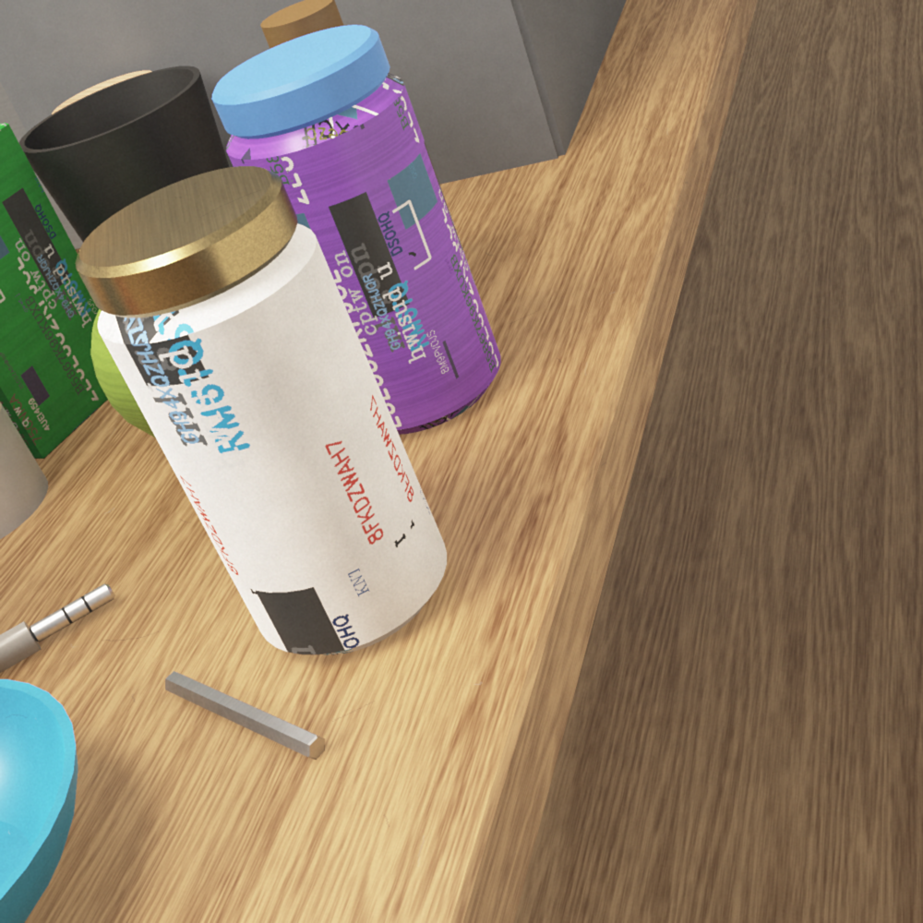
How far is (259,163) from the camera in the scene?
0.429m

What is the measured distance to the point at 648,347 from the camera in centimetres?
51.0

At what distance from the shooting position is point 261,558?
0.368 m

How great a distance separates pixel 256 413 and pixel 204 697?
9.7cm

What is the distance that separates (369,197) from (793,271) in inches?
67.35

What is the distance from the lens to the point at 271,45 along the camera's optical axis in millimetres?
500

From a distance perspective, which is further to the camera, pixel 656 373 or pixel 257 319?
pixel 656 373

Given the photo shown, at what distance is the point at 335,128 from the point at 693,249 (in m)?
1.858

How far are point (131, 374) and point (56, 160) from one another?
249mm

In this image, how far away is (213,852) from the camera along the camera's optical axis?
0.343 meters

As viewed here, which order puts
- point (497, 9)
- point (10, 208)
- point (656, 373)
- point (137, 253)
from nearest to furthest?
point (137, 253), point (656, 373), point (10, 208), point (497, 9)

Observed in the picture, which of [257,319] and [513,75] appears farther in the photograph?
[513,75]

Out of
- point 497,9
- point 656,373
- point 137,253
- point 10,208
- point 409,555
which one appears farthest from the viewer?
point 497,9

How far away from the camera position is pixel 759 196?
2297 mm

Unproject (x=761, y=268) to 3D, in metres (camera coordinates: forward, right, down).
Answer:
(2.082, 0.477, -0.307)

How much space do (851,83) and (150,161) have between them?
2293 mm

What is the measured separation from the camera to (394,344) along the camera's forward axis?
460mm

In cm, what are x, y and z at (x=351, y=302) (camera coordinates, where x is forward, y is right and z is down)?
(45.2, -3.8, -5.5)

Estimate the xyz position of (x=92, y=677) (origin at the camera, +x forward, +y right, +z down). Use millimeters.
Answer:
(425, -120, 70)

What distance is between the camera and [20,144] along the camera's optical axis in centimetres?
57.8

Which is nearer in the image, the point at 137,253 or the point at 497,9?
the point at 137,253

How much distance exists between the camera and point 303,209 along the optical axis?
1.423 ft

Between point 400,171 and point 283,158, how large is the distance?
39 millimetres
